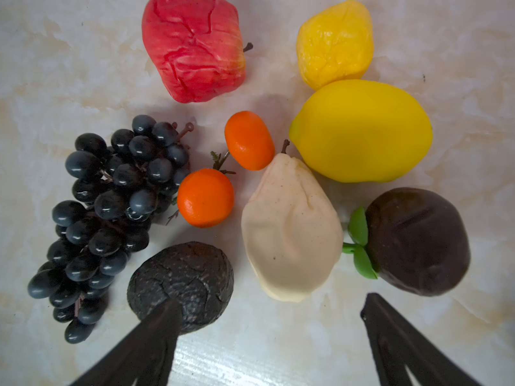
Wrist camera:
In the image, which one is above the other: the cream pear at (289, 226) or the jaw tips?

The cream pear at (289, 226).

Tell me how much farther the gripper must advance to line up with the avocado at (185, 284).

0.029 metres.

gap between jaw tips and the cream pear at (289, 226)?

0.040 metres.

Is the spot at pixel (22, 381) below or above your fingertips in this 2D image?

Below.

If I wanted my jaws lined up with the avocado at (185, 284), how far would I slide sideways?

0.053 metres to the left.

